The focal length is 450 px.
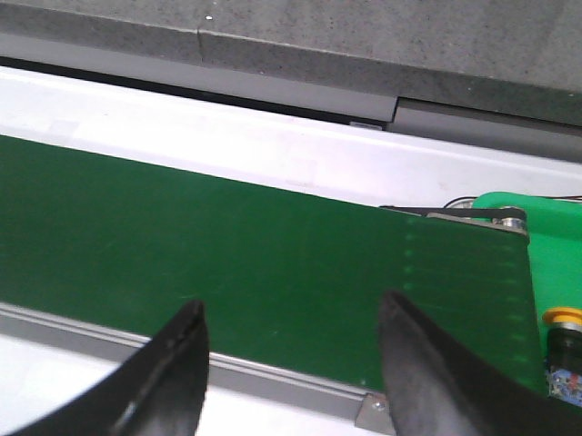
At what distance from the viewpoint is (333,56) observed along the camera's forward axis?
17.95 inches

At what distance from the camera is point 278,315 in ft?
0.999

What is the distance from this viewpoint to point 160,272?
1.059 ft

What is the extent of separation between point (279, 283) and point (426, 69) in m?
0.268

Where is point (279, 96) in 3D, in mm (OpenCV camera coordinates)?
(-10, -131, 530)

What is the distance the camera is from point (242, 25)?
481 millimetres

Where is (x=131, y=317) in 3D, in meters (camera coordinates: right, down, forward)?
(-0.105, 0.074, 0.301)

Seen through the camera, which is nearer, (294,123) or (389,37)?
(389,37)

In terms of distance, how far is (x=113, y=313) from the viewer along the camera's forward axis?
30.3cm

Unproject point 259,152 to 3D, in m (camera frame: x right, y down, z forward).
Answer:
(-0.032, -0.062, 0.498)

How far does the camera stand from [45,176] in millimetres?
374

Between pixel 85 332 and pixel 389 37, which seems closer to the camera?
pixel 85 332

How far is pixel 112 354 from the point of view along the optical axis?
356 mm

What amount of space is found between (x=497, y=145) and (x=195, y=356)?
19.75 inches

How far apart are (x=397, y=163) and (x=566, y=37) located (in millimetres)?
224

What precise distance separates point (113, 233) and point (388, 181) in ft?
0.912

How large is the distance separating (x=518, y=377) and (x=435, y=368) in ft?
0.821

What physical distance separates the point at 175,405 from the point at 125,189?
31.0 centimetres

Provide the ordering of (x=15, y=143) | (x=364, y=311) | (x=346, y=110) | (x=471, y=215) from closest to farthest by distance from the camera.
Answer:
(x=364, y=311) → (x=471, y=215) → (x=15, y=143) → (x=346, y=110)

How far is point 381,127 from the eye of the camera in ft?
1.742

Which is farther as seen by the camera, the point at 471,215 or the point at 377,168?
the point at 377,168

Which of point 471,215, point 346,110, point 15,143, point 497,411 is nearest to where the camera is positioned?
point 497,411

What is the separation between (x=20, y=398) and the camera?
33.4cm
